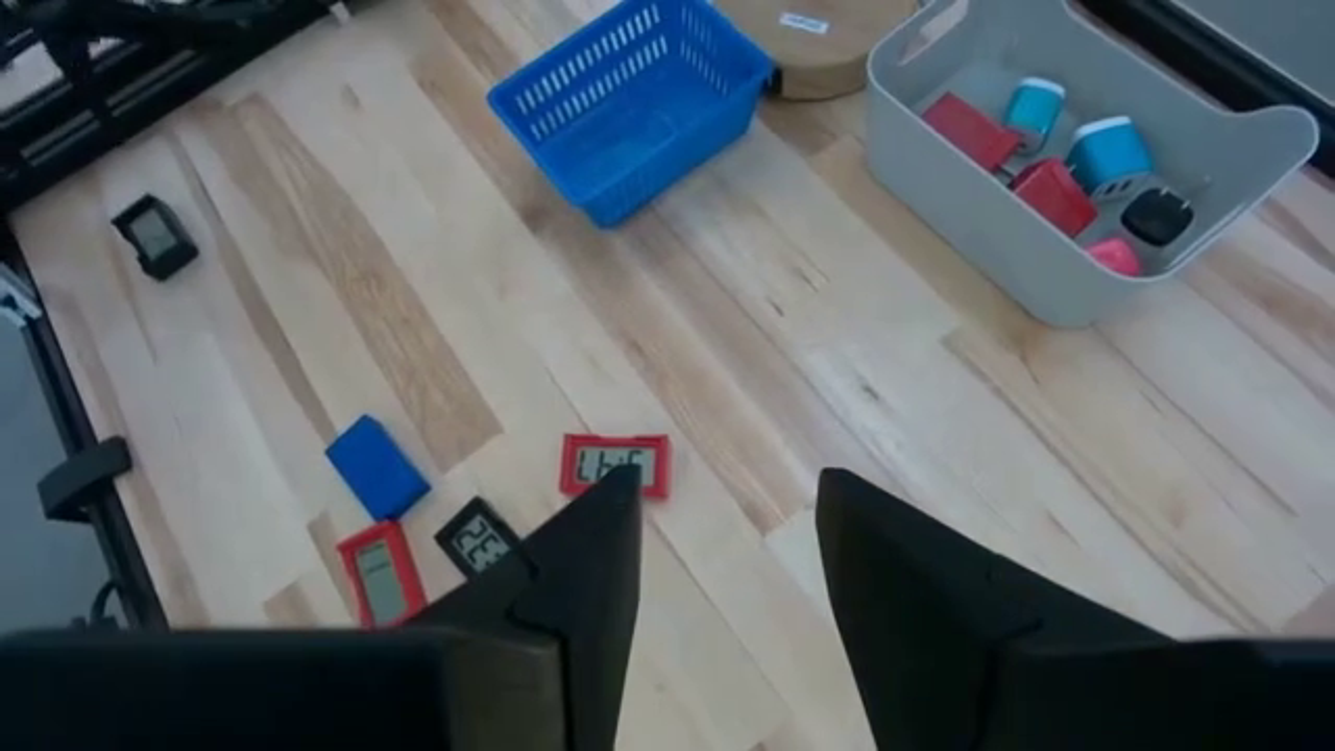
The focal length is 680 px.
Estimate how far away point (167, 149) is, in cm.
53.9
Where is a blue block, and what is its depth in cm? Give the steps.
Location: (386, 482)
Opposite edges: (352, 489), (399, 451)
Size in the image = √((399 − 352)² + (489 − 451)²) = 60 px
Physical size ≈ 3.5 cm
Depth = focal length × physical size / size in the image = 680 × 3.5 / 60 = 39.7 cm
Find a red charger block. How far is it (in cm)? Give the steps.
Location: (981, 136)
Opposite edges: (937, 100), (1009, 157)
Size in the image = √((1009 − 937)² + (157 − 100)²) = 92 px
Physical size ≈ 5.7 cm
Depth = focal length × physical size / size in the image = 680 × 5.7 / 92 = 42.1 cm
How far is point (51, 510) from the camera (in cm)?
43.7
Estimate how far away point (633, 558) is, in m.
0.089
